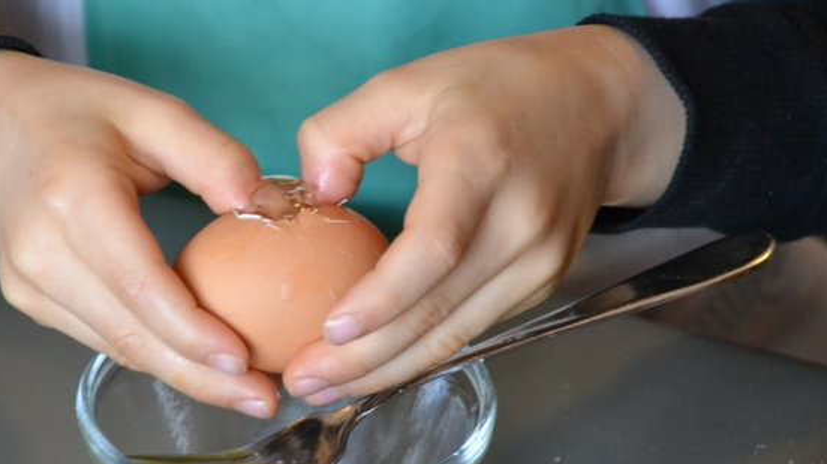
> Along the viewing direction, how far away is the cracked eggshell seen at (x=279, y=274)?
The depth is 37.7 cm.
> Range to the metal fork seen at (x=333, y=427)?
It's about 39.6 cm away.
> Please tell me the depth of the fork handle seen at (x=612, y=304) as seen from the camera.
Roughly 41.2 cm from the viewpoint.
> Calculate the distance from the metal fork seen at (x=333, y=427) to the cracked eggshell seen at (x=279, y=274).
The distance is about 4.0 cm.
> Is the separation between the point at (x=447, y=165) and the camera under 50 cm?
Yes.
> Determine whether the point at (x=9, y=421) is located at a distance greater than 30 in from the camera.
No.
